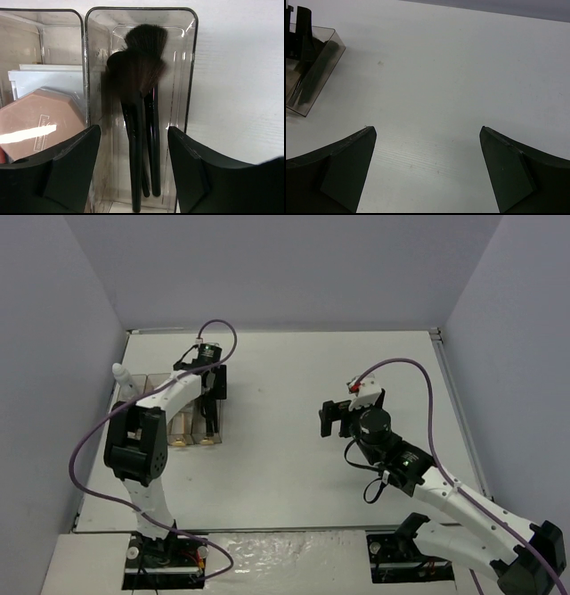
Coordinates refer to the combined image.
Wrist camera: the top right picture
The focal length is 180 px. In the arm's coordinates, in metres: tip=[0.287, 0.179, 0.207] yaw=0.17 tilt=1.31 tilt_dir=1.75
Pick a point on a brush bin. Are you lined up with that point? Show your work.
Brush bin: at (330, 40)
Where the gripper would land, going straight down: (435, 164)
Gap right in the image ≈ -0.252 m
Gap up in the image ≈ 0.291 m
Image right, in the arm's axes = (cos(yaw), sin(yaw)) = (cos(0.17), sin(0.17)) = (0.986, 0.169)
Image up, in the arm's axes = (-sin(yaw), cos(yaw)) = (-0.169, 0.986)
Move = gap right × image right + gap up × image up = -0.252 × (0.986, 0.169) + 0.291 × (-0.169, 0.986) = (-0.298, 0.244) m
Goal = tip + move = (0.287, 0.179) + (-0.298, 0.244) = (-0.011, 0.423) m
Distance to move = √((-0.298)² + 0.244²) = 0.385 m
Lined up (within 0.02 m)? 0.385 ≥ 0.02, so no
